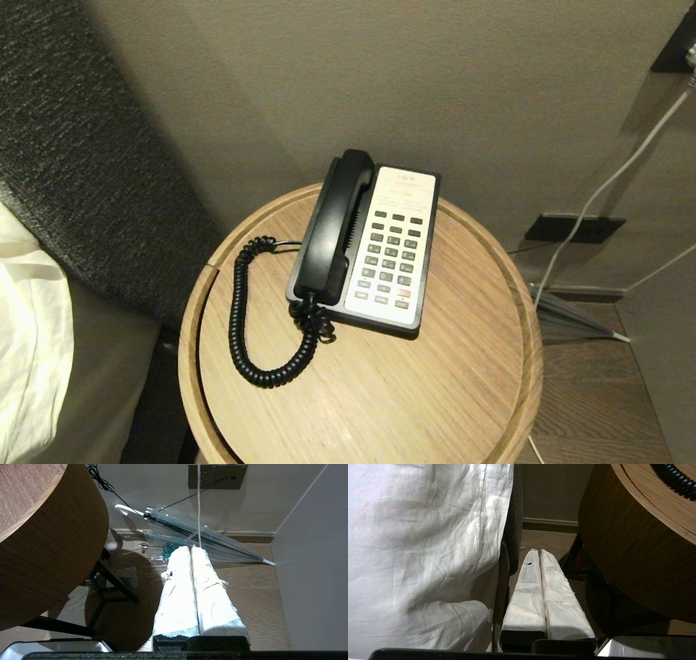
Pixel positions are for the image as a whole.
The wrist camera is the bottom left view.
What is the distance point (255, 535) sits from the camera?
0.808 metres

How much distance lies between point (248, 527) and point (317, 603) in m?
0.390

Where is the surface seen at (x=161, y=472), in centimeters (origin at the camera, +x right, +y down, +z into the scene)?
(-3.9, -28.8, 54.6)

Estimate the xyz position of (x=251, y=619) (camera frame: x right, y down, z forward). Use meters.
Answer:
(0.309, 0.223, 0.704)

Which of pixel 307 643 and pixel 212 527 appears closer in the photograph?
pixel 307 643

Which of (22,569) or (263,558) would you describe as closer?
(22,569)

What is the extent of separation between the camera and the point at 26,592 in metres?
0.251

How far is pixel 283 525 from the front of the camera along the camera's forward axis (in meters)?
0.711

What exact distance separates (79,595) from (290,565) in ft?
2.885

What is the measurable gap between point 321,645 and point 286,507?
46.8cm

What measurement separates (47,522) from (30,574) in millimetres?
78

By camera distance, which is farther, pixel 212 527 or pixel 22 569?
pixel 212 527

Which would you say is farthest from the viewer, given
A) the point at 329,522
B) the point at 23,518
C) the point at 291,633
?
the point at 291,633

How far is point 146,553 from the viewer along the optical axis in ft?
2.763

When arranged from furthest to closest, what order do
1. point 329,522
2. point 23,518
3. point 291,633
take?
point 291,633
point 329,522
point 23,518

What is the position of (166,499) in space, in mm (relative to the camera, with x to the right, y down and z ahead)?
(-31, -239, 654)

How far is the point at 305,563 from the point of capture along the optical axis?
1.871ft

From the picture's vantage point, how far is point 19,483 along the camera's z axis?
0.800ft

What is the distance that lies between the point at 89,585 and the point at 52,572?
1.817 ft

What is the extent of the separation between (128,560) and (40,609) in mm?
547

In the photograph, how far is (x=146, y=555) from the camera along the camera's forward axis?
2.750 ft

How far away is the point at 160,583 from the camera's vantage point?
0.779 meters

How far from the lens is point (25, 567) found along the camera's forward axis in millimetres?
227
